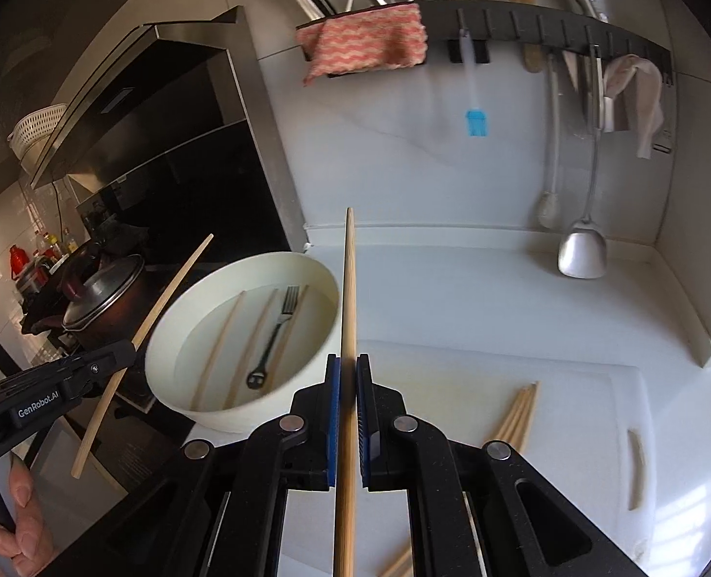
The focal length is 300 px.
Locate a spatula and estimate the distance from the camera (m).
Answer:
[582,252], 0.365 m

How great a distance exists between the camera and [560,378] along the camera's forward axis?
0.27m

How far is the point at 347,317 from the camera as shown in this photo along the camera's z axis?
14.7cm

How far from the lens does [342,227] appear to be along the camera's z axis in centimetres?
57.3

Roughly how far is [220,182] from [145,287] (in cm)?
23.3

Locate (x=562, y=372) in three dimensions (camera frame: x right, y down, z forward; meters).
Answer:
(0.240, 0.095, 0.275)

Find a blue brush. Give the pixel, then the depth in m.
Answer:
[476,120], 0.332 m

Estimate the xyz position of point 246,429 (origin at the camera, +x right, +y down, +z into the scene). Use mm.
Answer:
(-117, 152, 283)

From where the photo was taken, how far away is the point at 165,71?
34.6 centimetres

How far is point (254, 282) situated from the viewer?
0.48 metres

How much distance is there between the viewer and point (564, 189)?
0.39m

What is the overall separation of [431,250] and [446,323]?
7.12 inches

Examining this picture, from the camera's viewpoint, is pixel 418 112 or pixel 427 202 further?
pixel 427 202

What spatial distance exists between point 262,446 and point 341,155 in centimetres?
50.0

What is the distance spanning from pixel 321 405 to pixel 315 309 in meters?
0.34

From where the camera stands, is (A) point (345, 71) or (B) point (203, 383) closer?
(A) point (345, 71)

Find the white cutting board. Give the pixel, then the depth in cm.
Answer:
[588, 403], 23.5 cm

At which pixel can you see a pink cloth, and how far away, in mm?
(362, 42), 273 mm

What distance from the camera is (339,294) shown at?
35.1cm

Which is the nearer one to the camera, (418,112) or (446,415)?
(446,415)

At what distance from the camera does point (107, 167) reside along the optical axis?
53.9 centimetres
